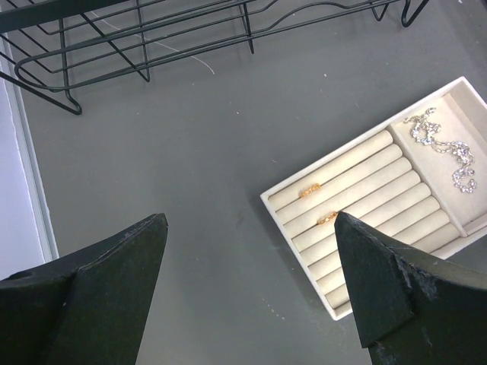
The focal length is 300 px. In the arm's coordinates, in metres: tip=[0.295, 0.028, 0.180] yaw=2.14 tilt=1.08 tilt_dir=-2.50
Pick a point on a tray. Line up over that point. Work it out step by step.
Tray: pixel (297, 251)
Where the gripper would land: (270, 232)
Offset right in the picture: about 0.026 m
Offset up in the picture: about -0.018 m
Picture right, in the arm's axes = (cos(yaw), sin(yaw)) = (cos(2.14), sin(2.14)) = (-0.539, 0.842)
Picture up, in the arm's axes = (-sin(yaw), cos(yaw)) = (-0.842, -0.539)
Move = offset right * picture right + offset up * picture up = 0.026 * (-0.539, 0.842) + (-0.018) * (-0.842, -0.539) = (0.001, 0.032) m
New position = tip + move = (0.295, 0.028) + (0.001, 0.032) = (0.296, 0.060) m
Length of the move = sqrt(0.001^2 + 0.032^2) = 0.032 m
Lined up before the move (within 0.02 m)? 0.032 >= 0.02, so no
